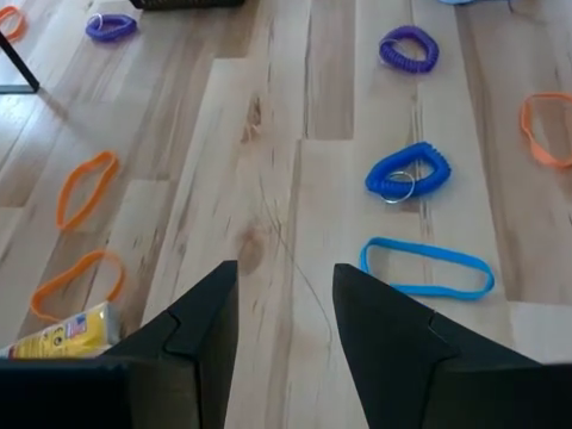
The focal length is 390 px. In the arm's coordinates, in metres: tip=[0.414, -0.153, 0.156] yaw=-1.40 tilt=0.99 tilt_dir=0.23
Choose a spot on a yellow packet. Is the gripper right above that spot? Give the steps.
Yellow packet: at (81, 337)
Going straight down, the gripper lands at: (289, 394)
Error right in the picture ≈ -0.123 m
Error up in the picture ≈ 0.030 m
Picture right, in the arm's axes = (cos(yaw), sin(yaw)) = (cos(-1.40), sin(-1.40)) = (0.170, -0.985)
Picture up, in the arm's axes = (-sin(yaw), cos(yaw)) = (0.985, 0.170)
Move = error right × picture right + error up × picture up = -0.123 × (0.170, -0.985) + 0.030 × (0.985, 0.170) = (0.009, 0.126) m
Goal = tip + move = (0.414, -0.153) + (0.009, 0.126) = (0.423, -0.027) m
Length of the move = √(0.009² + 0.126²) = 0.126 m
Lined up (within 0.02 m)? 0.126 ≥ 0.02, so no
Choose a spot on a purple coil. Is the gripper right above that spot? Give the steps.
Purple coil: at (409, 31)
Going straight down, the gripper lands at: (289, 394)
Error right in the picture ≈ 0.124 m
Error up in the picture ≈ 0.286 m
Picture right, in the arm's axes = (cos(yaw), sin(yaw)) = (cos(-1.40), sin(-1.40)) = (0.170, -0.985)
Picture up, in the arm's axes = (-sin(yaw), cos(yaw)) = (0.985, 0.170)
Move = error right × picture right + error up × picture up = 0.124 × (0.170, -0.985) + 0.286 × (0.985, 0.170) = (0.303, -0.074) m
Goal = tip + move = (0.414, -0.153) + (0.303, -0.074) = (0.717, -0.227) m
Length of the move = √(0.303² + (-0.074)²) = 0.312 m
Lined up (within 0.02 m)? 0.312 ≥ 0.02, so no
